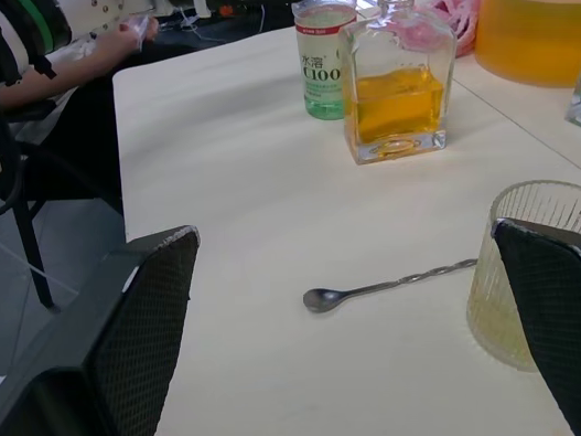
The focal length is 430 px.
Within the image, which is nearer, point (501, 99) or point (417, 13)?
point (417, 13)

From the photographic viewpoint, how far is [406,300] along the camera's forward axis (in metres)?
0.300

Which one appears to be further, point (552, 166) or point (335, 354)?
point (552, 166)

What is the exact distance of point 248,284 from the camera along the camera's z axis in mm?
325

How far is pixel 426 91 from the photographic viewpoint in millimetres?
370

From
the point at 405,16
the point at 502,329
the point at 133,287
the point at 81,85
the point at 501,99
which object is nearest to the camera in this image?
the point at 133,287

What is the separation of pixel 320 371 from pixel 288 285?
0.230 ft

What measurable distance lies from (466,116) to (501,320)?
10.64 inches

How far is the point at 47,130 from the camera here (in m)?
0.923

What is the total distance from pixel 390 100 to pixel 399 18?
0.068 metres

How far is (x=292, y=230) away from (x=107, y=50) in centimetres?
76.4

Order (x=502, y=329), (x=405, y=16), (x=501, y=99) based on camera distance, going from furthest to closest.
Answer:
1. (x=501, y=99)
2. (x=405, y=16)
3. (x=502, y=329)

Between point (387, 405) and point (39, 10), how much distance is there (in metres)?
0.384

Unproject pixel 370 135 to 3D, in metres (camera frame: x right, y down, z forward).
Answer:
(0.073, -0.076, 0.395)

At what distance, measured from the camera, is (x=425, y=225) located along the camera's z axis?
348 mm

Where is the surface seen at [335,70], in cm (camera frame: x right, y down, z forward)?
(4.5, -15.0, 43.2)

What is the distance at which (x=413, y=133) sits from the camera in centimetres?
39.8

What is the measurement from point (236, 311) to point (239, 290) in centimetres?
1.8

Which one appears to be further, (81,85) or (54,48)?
(81,85)

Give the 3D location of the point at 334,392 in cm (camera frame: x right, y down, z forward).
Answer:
(2.6, 10.4, 26.2)

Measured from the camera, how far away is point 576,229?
0.237 m

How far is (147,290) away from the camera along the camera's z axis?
0.242 ft

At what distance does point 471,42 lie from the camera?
1.757 feet
